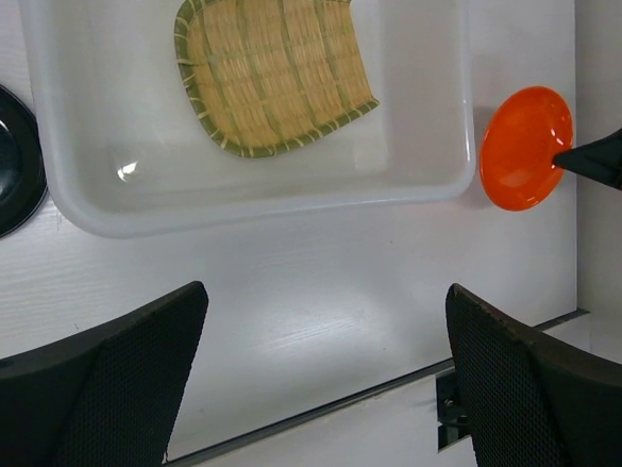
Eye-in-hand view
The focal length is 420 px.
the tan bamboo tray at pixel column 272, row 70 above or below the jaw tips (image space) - above
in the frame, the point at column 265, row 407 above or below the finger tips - below
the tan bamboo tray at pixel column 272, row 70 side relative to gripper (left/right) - left
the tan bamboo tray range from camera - 45 cm
